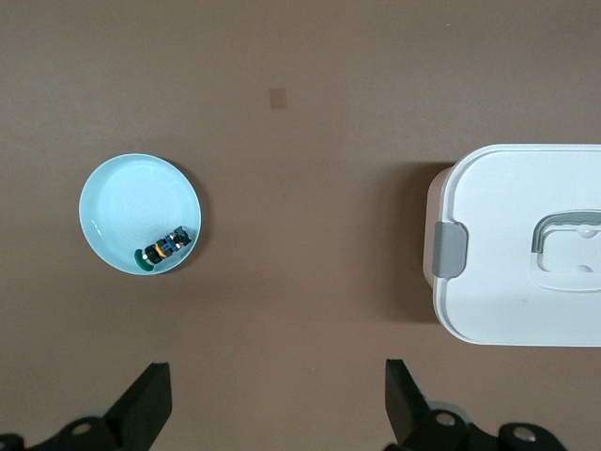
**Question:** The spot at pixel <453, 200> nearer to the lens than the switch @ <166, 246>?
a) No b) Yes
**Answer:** b) Yes

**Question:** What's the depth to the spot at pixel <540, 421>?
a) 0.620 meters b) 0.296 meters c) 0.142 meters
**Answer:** a) 0.620 meters

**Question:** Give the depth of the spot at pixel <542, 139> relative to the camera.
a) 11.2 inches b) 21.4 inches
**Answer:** b) 21.4 inches

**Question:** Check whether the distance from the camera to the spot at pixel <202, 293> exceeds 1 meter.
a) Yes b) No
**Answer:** b) No

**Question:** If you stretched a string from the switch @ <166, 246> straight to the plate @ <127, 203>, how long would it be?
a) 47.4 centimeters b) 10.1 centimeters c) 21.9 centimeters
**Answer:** b) 10.1 centimeters

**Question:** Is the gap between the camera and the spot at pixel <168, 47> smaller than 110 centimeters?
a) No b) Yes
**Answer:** b) Yes

